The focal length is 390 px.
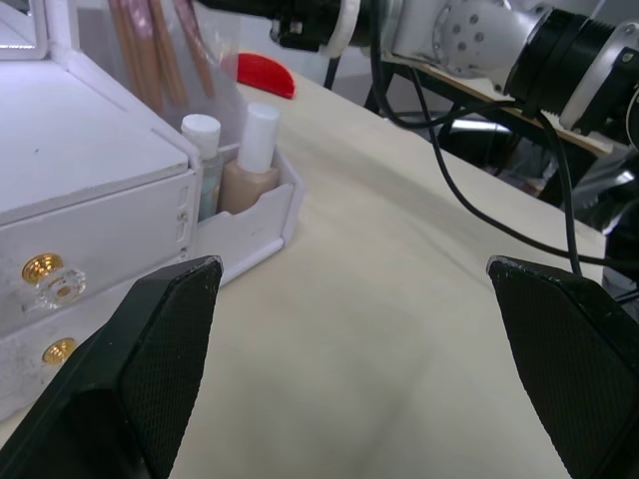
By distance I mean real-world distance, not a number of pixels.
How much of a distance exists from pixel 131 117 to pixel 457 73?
0.23 meters

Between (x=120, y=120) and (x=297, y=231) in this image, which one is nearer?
(x=120, y=120)

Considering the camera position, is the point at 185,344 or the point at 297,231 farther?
the point at 297,231

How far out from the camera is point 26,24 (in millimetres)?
229

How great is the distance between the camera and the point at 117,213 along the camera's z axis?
0.17 m

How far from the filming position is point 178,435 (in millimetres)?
73

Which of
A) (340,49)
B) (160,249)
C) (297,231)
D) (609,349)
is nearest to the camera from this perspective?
(609,349)

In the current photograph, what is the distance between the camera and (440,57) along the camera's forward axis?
0.936ft

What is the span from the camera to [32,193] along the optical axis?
14.7 cm

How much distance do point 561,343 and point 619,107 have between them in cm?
24.6

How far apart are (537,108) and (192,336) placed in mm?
290

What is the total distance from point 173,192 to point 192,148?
1.01 inches

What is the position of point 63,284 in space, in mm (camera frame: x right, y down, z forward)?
(-111, 20, 169)

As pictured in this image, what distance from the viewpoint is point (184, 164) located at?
195 millimetres

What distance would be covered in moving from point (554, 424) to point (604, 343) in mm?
22

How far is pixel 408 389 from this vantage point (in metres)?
0.26

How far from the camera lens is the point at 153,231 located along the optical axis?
0.20 meters

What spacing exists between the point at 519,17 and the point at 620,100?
3.24 inches

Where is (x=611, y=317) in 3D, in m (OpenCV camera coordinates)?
(0.050, 0.014, 0.066)

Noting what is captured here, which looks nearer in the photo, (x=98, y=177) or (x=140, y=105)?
(x=98, y=177)

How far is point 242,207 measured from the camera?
295mm

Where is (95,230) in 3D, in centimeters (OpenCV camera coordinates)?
(-9.7, -0.3, 16.9)

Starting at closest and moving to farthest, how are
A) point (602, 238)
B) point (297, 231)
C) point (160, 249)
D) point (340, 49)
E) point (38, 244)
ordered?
1. point (38, 244)
2. point (160, 249)
3. point (340, 49)
4. point (297, 231)
5. point (602, 238)
